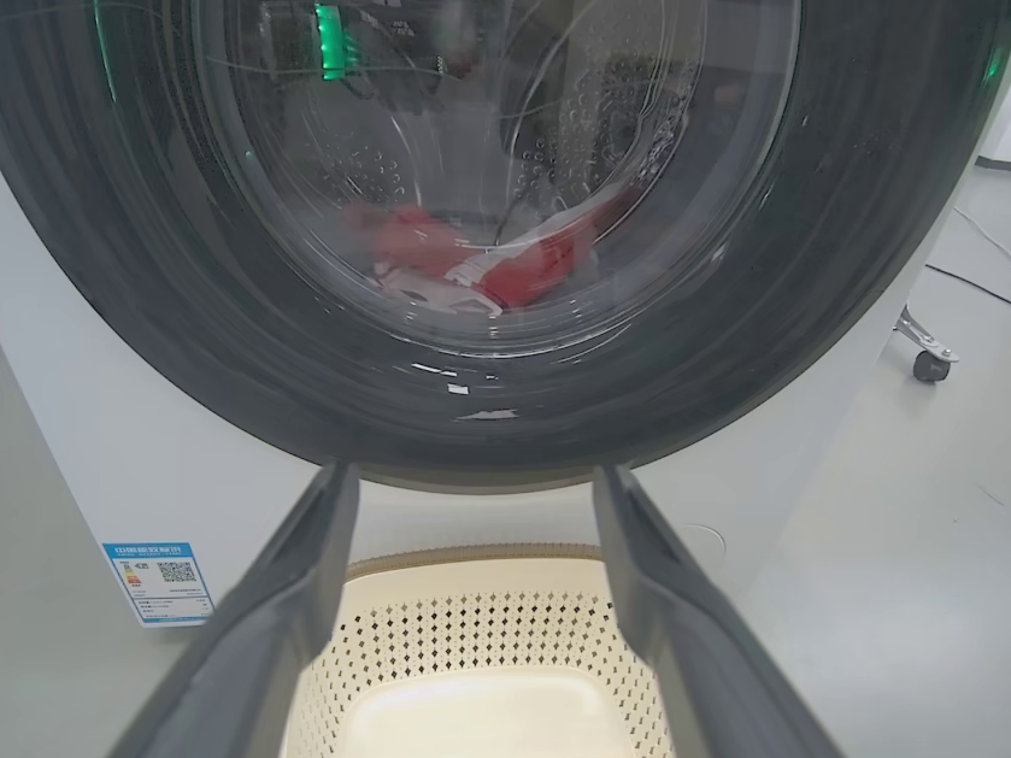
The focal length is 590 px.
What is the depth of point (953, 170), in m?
0.263
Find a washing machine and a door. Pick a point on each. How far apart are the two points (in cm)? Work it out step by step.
Washing machine: at (112, 444), depth ≈ 35.7 cm
Door: at (77, 264), depth ≈ 25.6 cm
Difference across the image ≈ 10.1 cm
Depth difference = 35.7 − 25.6 = 10.1 cm
Total distance = √(difference across the image² + depth difference²) = √(10.1² + 10.1²) = 14.3 cm
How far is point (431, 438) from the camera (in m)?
0.334
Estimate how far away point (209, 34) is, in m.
0.256
